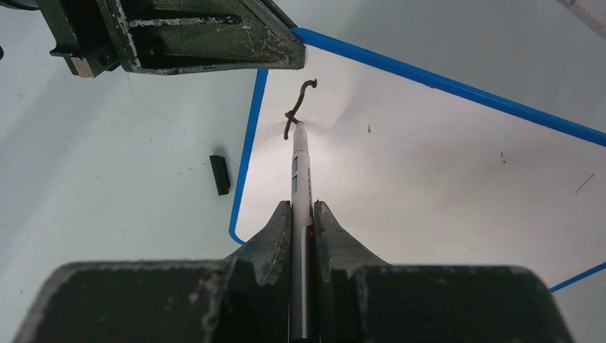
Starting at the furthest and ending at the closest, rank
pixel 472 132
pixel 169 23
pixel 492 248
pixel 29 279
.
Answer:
pixel 29 279, pixel 492 248, pixel 472 132, pixel 169 23

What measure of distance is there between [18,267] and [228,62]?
1.031ft

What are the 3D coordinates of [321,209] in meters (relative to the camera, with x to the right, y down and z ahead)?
(0.007, 0.016, 0.130)

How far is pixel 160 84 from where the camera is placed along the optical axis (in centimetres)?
31.9

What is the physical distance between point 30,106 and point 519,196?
44.0 cm

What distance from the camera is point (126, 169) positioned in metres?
0.310

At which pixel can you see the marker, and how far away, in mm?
(300, 168), 161 mm

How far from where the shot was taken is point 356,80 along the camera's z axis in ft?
0.540

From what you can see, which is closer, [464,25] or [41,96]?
[41,96]

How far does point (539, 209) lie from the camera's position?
214mm

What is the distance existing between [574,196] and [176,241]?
332 millimetres

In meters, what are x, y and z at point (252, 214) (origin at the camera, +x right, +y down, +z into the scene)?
(-0.044, 0.035, 0.259)

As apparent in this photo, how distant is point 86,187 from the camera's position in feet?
1.002

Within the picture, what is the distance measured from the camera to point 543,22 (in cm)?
37.2

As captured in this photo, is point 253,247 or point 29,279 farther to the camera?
point 29,279

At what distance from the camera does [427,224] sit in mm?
240

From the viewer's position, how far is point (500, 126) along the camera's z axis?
0.565ft

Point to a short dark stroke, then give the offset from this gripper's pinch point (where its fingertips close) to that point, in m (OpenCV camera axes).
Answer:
(293, 113), offset (-0.007, -0.052, 0.035)

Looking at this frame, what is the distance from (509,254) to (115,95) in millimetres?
399
